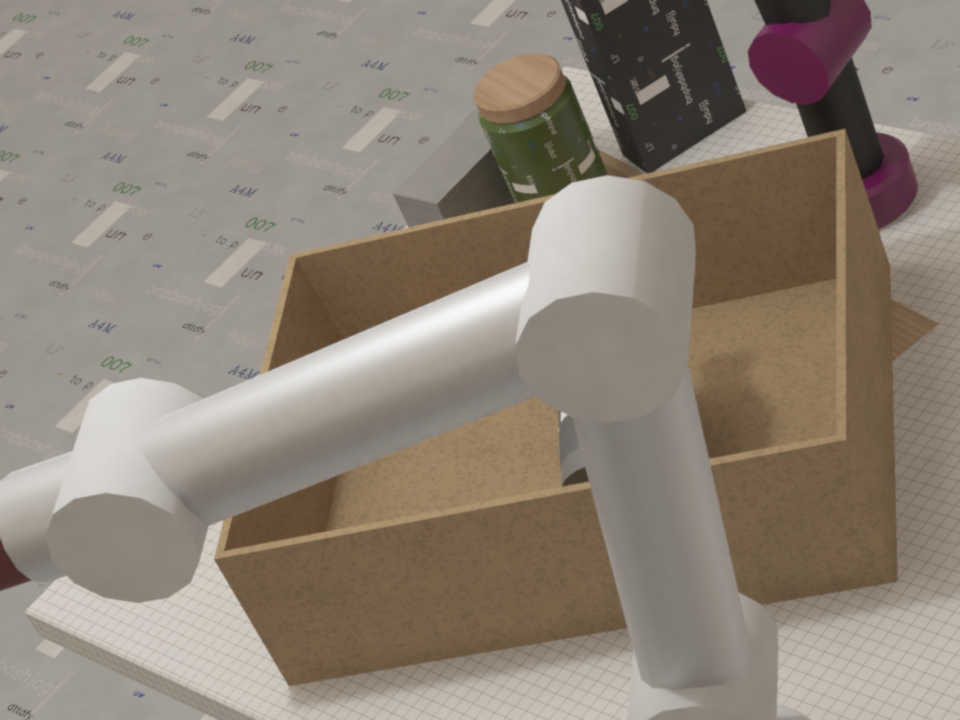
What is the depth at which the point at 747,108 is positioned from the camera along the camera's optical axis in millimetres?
1989

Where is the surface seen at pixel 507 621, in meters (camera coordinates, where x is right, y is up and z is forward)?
(0.017, -0.162, 1.624)

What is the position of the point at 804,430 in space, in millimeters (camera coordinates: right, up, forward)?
(210, -46, 1691)

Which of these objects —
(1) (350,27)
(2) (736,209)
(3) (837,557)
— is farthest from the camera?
(1) (350,27)

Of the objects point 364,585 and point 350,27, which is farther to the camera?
point 350,27

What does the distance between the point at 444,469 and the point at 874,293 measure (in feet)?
1.04

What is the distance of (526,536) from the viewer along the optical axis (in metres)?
1.57

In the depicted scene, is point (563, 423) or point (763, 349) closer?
point (563, 423)

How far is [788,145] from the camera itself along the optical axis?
1.73 metres

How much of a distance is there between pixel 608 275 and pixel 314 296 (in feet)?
2.25

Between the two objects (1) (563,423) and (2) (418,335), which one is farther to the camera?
(1) (563,423)

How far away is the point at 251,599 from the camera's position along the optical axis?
64.37 inches

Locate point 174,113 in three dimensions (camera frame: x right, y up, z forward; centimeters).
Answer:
(-42.6, 34.4, 364.5)

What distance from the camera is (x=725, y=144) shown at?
1964mm

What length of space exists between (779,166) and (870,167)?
0.338 feet

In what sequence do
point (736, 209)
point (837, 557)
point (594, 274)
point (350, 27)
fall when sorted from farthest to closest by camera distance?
point (350, 27)
point (736, 209)
point (837, 557)
point (594, 274)

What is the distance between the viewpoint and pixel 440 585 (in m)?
1.61

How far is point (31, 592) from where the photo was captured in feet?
9.68

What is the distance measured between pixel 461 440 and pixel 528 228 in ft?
0.50

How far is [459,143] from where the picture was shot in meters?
1.99

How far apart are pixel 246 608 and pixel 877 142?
550 millimetres

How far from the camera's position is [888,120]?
10.002ft

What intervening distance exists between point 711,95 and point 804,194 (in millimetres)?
234
